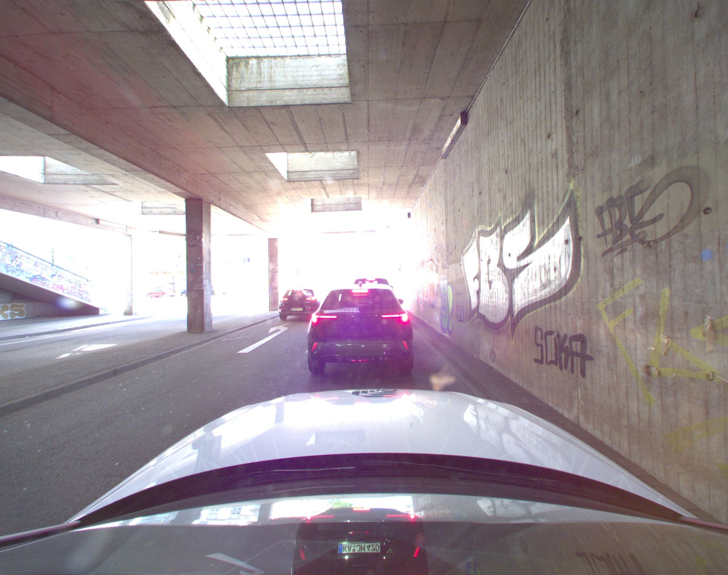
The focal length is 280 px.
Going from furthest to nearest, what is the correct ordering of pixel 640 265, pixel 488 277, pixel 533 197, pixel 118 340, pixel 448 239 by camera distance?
pixel 118 340 > pixel 448 239 > pixel 488 277 > pixel 533 197 > pixel 640 265

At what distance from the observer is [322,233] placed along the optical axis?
701 inches

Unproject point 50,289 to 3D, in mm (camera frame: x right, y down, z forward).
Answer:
(-14716, 107, 13603)

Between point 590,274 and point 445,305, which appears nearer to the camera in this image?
point 590,274

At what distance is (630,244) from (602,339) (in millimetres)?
836

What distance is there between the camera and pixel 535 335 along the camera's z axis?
3441 mm

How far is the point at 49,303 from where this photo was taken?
599 inches

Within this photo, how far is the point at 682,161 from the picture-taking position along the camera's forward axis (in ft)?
5.77

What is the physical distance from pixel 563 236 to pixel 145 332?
12.0 metres

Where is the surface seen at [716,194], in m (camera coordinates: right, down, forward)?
(2.09, -0.54, 1.60)

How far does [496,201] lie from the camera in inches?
174

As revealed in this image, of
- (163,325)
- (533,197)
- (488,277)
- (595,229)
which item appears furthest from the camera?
(163,325)

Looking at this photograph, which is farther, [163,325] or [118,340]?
[163,325]

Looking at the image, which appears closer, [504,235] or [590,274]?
[590,274]

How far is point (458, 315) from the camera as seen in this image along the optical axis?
6502 mm

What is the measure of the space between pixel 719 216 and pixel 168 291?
5538cm

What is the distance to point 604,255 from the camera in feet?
7.85

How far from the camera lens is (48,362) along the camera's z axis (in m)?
6.02

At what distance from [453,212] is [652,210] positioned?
4.87 meters

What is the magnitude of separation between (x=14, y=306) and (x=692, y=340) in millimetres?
22185

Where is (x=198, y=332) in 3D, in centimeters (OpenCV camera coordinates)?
(-497, 133, 864)

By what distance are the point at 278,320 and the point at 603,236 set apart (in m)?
11.6

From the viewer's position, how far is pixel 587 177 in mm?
2555
